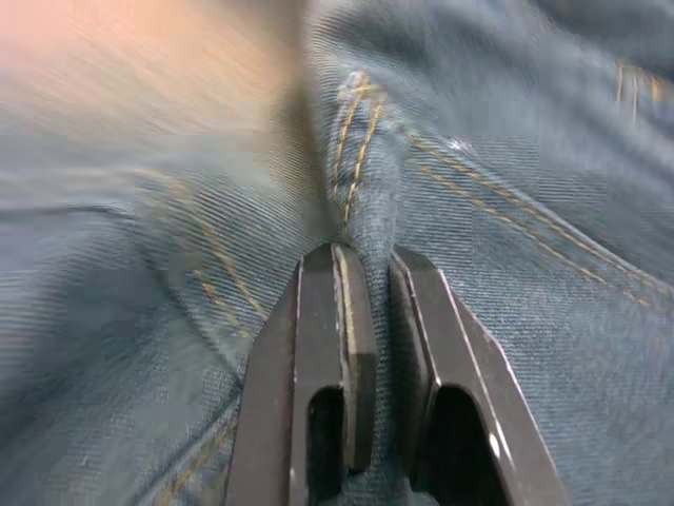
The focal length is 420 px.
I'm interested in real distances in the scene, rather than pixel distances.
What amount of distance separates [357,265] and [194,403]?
0.043m

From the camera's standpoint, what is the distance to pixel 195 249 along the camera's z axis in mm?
92

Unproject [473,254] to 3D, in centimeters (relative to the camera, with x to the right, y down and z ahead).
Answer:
(3.3, 0.0, 10.1)

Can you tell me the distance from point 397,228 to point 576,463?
0.060m

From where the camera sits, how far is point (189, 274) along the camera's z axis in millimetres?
91

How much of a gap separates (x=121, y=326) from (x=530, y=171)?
10.7 centimetres

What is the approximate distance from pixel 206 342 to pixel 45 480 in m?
0.038

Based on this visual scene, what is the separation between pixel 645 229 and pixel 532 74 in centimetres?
5.3

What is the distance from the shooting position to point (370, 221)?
0.280ft

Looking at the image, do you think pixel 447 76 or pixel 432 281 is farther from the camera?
pixel 447 76

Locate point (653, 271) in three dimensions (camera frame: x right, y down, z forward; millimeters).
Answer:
(82, 5, 106)

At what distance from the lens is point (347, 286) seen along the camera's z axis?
0.237 ft

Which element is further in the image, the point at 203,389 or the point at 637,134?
the point at 637,134

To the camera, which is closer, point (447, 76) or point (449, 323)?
point (449, 323)

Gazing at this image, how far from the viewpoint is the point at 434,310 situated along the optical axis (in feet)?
0.226

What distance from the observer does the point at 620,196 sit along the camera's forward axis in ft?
0.366

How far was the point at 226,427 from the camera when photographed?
7.8 cm

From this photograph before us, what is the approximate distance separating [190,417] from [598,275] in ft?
0.335

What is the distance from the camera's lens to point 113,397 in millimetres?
84

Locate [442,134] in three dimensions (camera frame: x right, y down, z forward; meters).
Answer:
(0.028, -0.031, 0.109)

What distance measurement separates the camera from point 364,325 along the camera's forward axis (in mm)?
66
